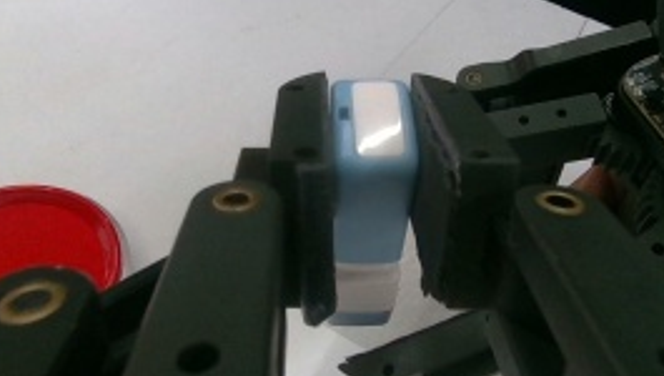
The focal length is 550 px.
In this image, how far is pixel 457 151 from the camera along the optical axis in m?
0.08

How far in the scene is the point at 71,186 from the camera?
0.768ft

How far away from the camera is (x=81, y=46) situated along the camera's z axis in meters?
0.29

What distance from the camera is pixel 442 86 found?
4.26 inches

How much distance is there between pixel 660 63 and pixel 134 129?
0.715 ft

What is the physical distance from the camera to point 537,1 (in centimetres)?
42.5

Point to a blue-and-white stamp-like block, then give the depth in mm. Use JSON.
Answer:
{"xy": [372, 194], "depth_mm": 104}

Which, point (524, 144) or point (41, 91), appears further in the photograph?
point (41, 91)

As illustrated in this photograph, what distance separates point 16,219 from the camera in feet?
0.67

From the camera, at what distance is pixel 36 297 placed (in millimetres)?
62

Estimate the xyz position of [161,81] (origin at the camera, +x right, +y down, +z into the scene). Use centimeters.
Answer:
(-9.0, -5.6, 28.6)

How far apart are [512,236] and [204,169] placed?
7.73 inches

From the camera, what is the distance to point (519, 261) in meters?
0.08

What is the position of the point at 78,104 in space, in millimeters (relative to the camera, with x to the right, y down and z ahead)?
(-124, -41, 265)

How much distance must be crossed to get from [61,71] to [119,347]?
0.25 m

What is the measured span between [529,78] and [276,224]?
11.1 centimetres

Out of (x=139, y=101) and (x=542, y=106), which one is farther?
(x=139, y=101)

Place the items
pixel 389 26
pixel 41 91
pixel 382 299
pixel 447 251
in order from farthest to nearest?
pixel 389 26 > pixel 41 91 > pixel 382 299 > pixel 447 251
